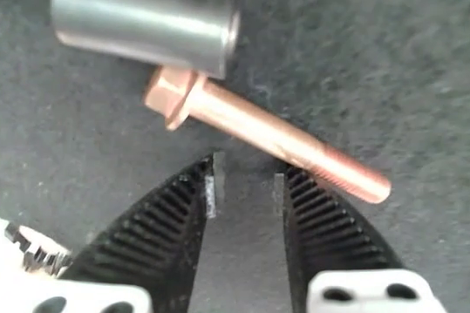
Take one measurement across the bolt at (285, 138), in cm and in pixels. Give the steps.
Real size ≈ 7.6 cm
Edges: (148, 88), (374, 171)
Size in the image = sqrt((374 - 148)^2 + (171 - 88)^2) = 241 px
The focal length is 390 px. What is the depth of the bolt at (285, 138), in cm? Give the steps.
Distance from the camera = focal length * real size / size in the image = 390 * 7.6 / 241 = 12.3 cm
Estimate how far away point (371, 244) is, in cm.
8.8
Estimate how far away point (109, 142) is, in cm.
15.3
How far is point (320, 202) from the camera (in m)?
0.10
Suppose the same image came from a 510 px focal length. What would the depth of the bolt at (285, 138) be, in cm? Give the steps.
Distance from the camera = focal length * real size / size in the image = 510 * 7.6 / 241 = 16.1 cm
